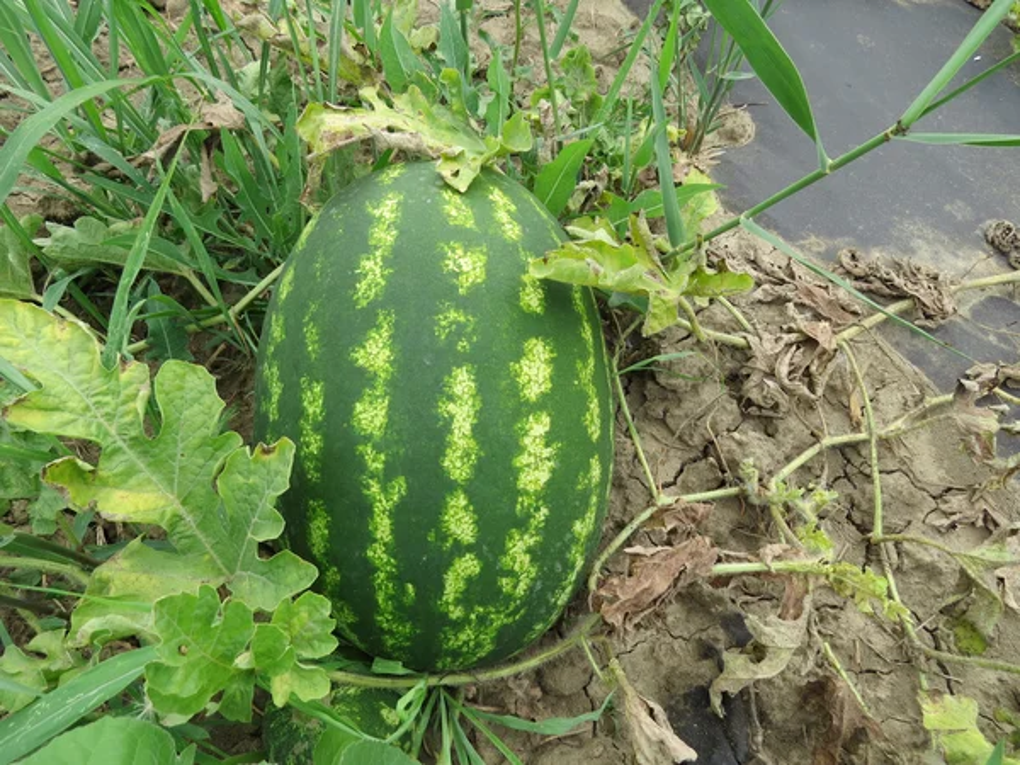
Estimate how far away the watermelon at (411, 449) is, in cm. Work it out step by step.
Edge pixels: (430, 162), (430, 674)
Real size: about 30.7 cm
Apparent size = 674 - 162 = 512 px
Focal length: about 790 px
Distance from the camera = focal length * real size / apparent size = 790 * 30.7 / 512 = 47.4 cm
